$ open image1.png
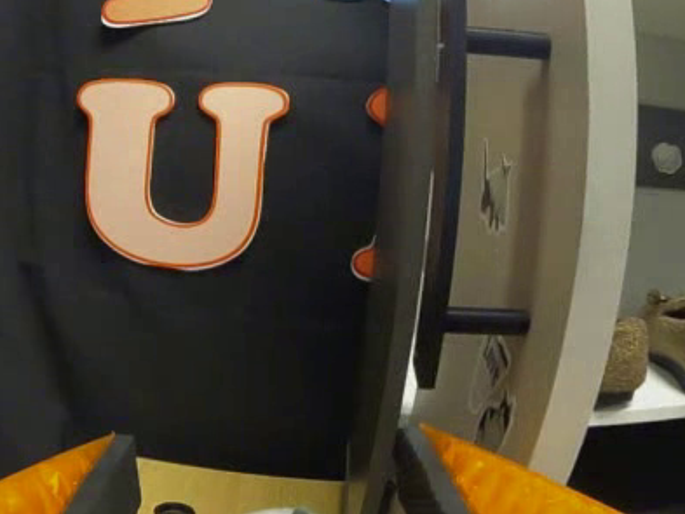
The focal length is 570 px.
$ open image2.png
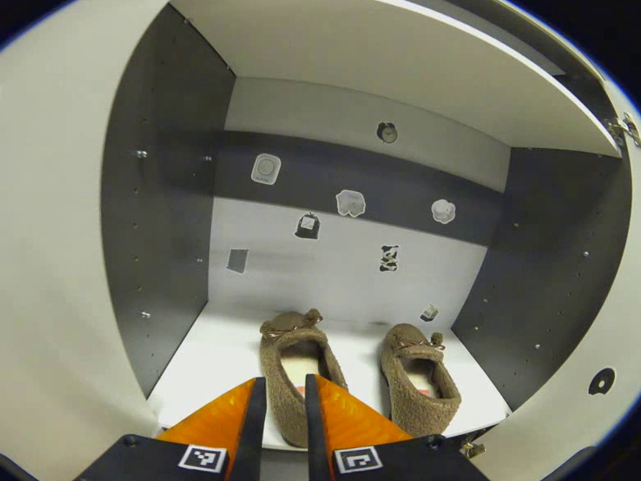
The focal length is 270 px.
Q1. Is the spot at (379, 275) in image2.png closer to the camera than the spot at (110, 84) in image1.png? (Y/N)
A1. Y

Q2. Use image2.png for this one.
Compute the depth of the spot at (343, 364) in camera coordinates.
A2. ~358 millimeters

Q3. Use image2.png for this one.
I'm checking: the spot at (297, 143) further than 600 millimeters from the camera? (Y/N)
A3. N

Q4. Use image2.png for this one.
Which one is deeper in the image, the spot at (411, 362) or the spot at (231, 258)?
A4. the spot at (231, 258)

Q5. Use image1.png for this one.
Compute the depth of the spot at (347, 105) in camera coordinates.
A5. ~766 millimeters

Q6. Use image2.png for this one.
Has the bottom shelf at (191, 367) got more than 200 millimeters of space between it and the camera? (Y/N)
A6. Y

